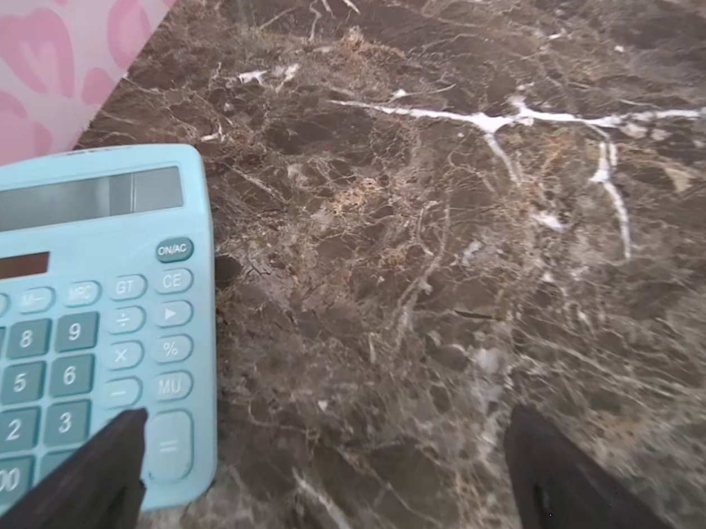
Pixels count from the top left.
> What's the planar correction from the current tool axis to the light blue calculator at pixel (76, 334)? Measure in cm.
Left by 10.6 centimetres and down by 2.7 centimetres
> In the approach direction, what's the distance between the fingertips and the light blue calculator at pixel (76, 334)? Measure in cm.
Approx. 6.0 centimetres
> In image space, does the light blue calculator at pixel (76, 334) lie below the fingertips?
No
